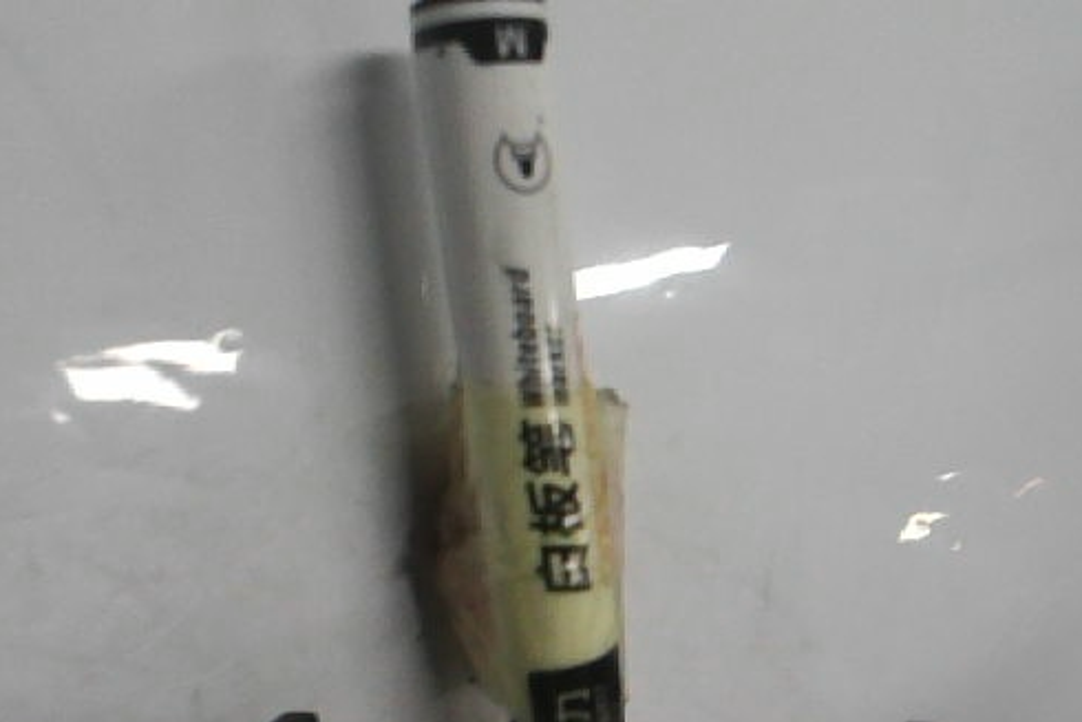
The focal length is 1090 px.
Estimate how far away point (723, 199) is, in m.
0.173
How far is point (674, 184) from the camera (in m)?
0.166
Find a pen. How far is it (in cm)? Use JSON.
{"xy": [537, 451], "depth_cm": 12.4}
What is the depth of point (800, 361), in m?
0.189
